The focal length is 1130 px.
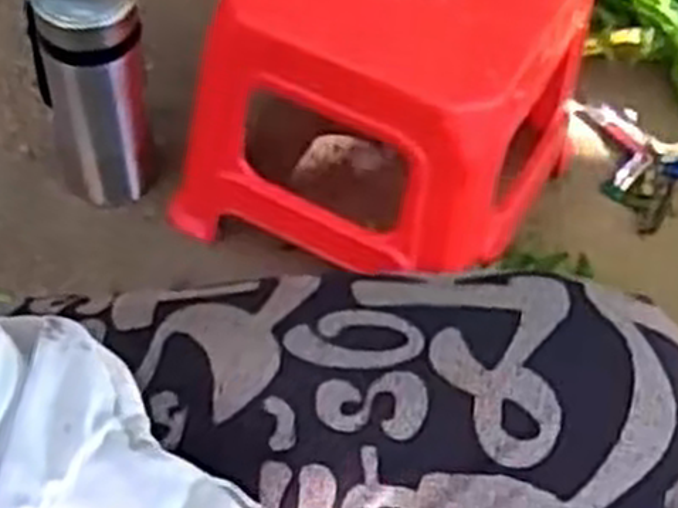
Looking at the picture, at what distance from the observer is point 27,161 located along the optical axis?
101.7 cm

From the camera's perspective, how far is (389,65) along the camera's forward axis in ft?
2.58

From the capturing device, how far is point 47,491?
340 millimetres

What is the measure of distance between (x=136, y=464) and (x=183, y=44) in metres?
0.84

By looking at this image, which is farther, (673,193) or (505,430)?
(673,193)

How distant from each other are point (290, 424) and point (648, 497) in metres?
0.13

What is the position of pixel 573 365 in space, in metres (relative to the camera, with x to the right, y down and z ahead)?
(0.082, 0.040, 0.410)

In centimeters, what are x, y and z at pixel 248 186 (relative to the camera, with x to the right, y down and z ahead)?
(-7.3, -5.4, 90.9)

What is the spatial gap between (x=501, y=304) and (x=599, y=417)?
5.4cm

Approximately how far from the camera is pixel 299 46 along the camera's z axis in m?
0.80

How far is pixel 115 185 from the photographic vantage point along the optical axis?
993mm

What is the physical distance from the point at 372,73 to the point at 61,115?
0.940ft

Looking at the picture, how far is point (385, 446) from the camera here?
0.39m

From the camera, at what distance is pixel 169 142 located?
3.522ft

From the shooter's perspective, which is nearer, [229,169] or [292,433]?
[292,433]

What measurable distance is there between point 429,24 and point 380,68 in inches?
3.13

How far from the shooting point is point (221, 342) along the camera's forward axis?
1.341 feet

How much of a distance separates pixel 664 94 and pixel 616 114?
4.6 cm

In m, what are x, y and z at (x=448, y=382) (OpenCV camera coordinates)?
(0.038, 0.045, 0.399)

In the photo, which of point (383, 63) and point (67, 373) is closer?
point (67, 373)

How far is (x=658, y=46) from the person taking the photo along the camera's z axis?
106.8 centimetres

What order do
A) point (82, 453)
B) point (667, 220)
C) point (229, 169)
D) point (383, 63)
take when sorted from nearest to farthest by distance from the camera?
point (82, 453)
point (383, 63)
point (229, 169)
point (667, 220)

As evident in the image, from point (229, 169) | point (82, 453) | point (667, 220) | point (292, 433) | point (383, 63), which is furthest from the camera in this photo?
point (667, 220)
